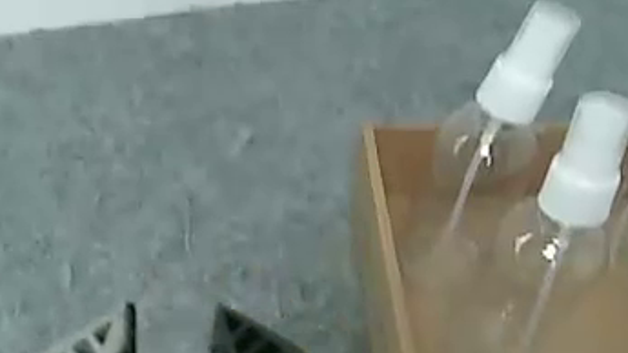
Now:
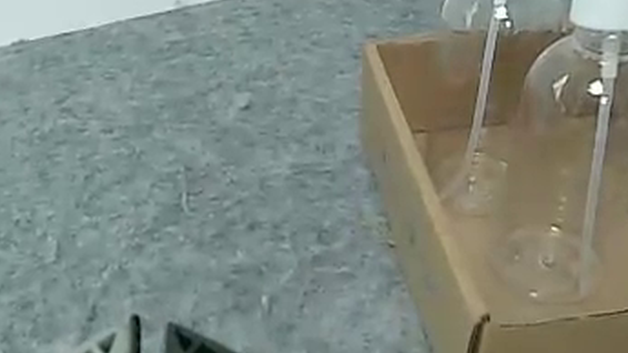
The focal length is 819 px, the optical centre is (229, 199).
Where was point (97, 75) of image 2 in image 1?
[111, 82]
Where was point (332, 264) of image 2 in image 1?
[311, 322]
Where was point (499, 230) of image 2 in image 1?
[454, 301]
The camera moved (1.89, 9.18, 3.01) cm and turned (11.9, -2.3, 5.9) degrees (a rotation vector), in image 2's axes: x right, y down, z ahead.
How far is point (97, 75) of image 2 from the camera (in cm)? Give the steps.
Match in image 1: (111, 82)
Lens distortion: small
Corrected for the turn = (111, 82) rotated by (-11.9, 2.3, -5.9) degrees = (143, 264)
Shift in y = 264 - 75 = 189 px
Pixels from centre = 264 - 199 = 65 px
Depth = (focal length · move down - pixels from centre · move ahead) / shift = (819 · 9.18 - 65 · 3.01) / 189 = (7518.42 - 195.65) / 189 = 7322.77 / 189 = 38.7 cm
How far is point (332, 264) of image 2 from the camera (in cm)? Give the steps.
Match in image 1: (311, 322)
Lens distortion: small
Corrected for the turn = (311, 322) rotated by (-11.9, 2.3, -5.9) degrees = (372, 493)
Shift in y = 493 - 264 = 229 px
Pixels from centre = 493 - 199 = 294 px
Depth = (focal length · move down - pixels from centre · move ahead) / shift = (819 · 9.18 - 294 · 3.01) / 229 = (7518.42 - 884.94) / 229 = 6633.48 / 229 = 29.0 cm
